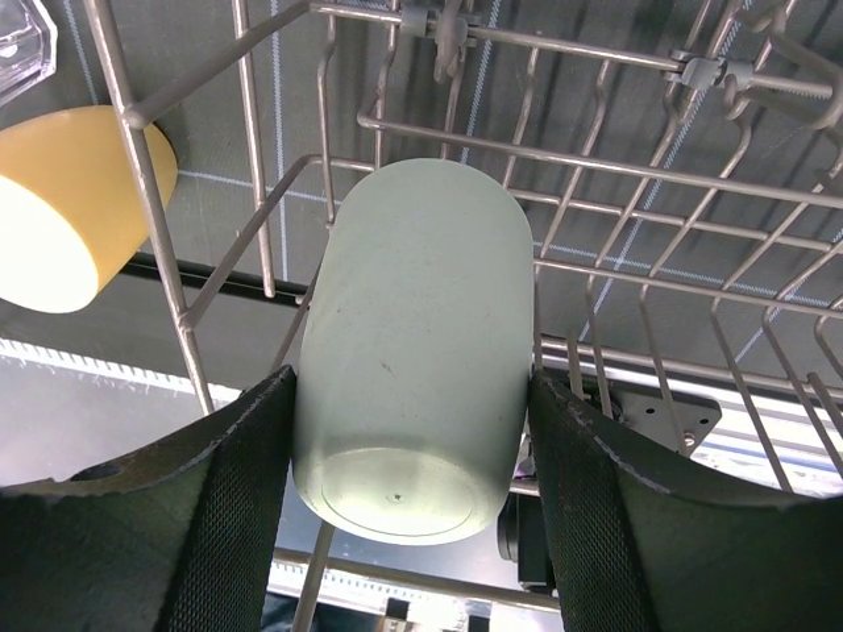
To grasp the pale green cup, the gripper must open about 0.06 m.
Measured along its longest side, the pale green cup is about 0.11 m.
